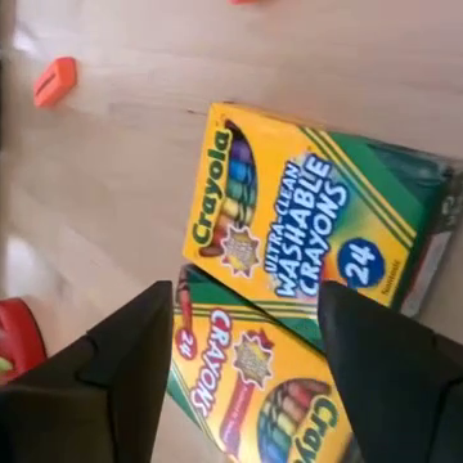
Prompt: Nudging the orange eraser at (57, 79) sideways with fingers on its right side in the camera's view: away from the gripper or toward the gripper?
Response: away from the gripper

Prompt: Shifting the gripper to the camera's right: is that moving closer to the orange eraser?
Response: no

